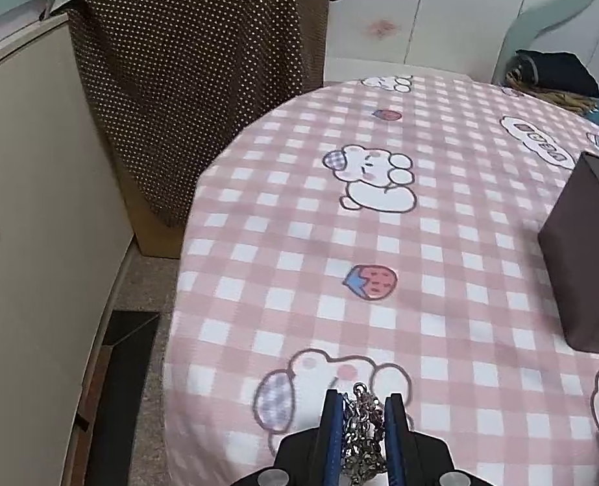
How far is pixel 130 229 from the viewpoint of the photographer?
3.605 ft

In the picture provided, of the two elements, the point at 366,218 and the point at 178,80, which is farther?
the point at 178,80

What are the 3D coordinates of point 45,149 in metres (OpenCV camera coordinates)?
(-0.506, -0.202, 0.659)

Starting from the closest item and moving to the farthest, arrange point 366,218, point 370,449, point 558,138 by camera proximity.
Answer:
point 370,449
point 366,218
point 558,138

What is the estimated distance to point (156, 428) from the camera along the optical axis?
0.787m

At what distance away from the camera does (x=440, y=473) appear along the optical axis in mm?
74

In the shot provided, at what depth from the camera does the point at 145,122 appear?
84.8 cm

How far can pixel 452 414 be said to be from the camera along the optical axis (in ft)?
0.468

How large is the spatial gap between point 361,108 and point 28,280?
2.150 ft

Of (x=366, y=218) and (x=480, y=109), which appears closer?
(x=366, y=218)

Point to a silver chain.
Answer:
[363,443]

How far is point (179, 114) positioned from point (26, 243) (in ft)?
1.350

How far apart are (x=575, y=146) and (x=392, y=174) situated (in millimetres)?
245

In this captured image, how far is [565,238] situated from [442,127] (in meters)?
0.173

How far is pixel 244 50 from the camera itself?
27.38 inches

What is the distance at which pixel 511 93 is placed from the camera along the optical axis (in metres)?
0.429

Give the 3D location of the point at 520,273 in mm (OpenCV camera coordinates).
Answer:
(125, 14, 203)

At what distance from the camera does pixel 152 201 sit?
3.288ft
